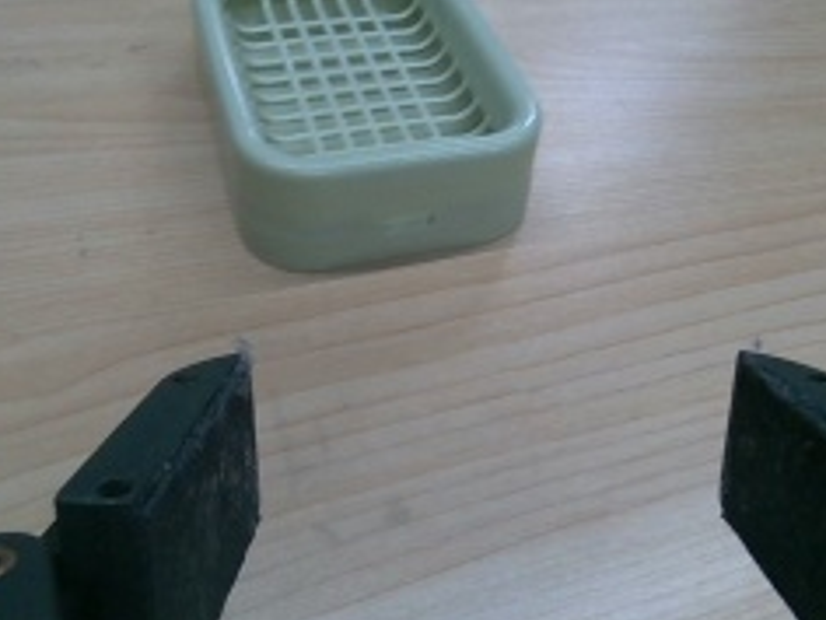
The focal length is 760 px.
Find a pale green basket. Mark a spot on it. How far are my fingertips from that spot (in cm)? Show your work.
Where the fingertips would meet: pixel (478, 411), depth ~ 11.4 cm
Pale green basket: pixel (379, 117), depth ~ 22.4 cm
Ahead = object depth - fingertip depth = 22.4 - 11.4 = 11.0 cm
Right of the fingertips ~ -2.0 cm
Down from the fingertips ~ -7.9 cm
Distance = sqrt(ahead**2 + right**2 + down**2) = sqrt(11.0**2 + (-2.0)**2 + (-7.9)**2) = 13.7 cm
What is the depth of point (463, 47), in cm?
23.0
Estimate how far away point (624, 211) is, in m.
0.24
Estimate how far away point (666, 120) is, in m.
0.27
